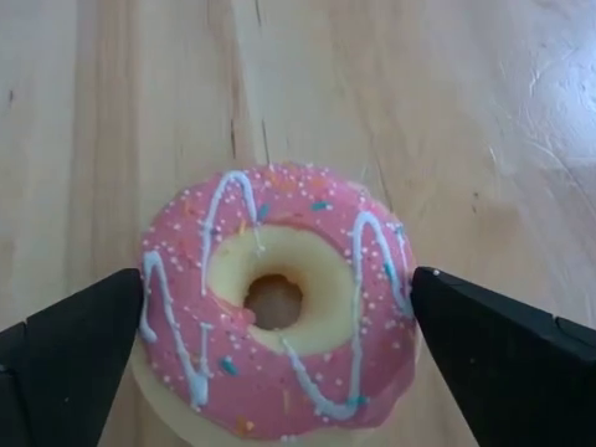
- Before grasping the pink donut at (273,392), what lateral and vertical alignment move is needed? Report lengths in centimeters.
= left by 0.5, then down by 1.4
